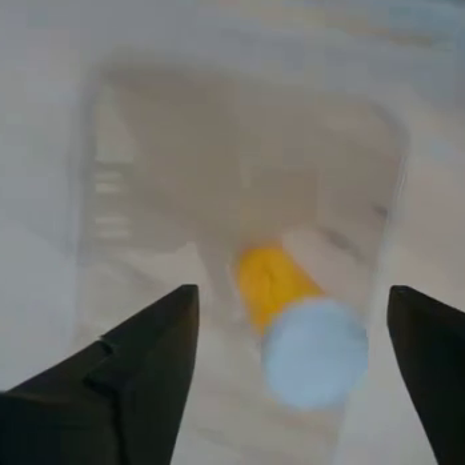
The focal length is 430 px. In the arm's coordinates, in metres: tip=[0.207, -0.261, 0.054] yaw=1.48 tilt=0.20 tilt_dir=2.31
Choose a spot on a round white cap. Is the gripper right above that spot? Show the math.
Round white cap: at (316, 340)
Where the gripper would land: (299, 301)
Error right in the image ≈ 0.004 m
Error up in the image ≈ -0.009 m
Image right, in the arm's axes = (cos(yaw), sin(yaw)) = (cos(1.48), sin(1.48)) = (0.091, 0.996)
Image up, in the arm's axes = (-sin(yaw), cos(yaw)) = (-0.996, 0.091)
Move = error right × image right + error up × image up = 0.004 × (0.091, 0.996) + (-0.009) × (-0.996, 0.091) = (0.009, 0.003) m
New position = tip + move = (0.207, -0.261) + (0.009, 0.003) = (0.216, -0.258) m
Length of the move = √(0.009² + 0.003²) = 0.009 m
Lined up (within 0.02 m)? 0.009 < 0.02, so yes
